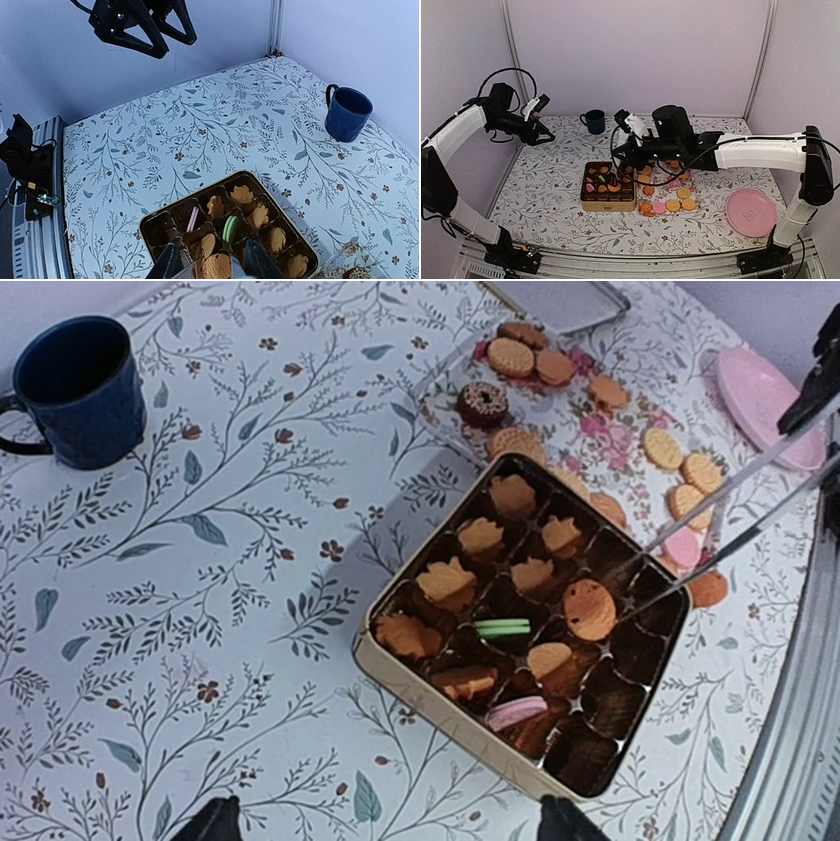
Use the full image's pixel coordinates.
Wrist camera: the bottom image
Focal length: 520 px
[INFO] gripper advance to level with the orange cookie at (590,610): 21 centimetres
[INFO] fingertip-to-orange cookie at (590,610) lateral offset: 13 centimetres to the right
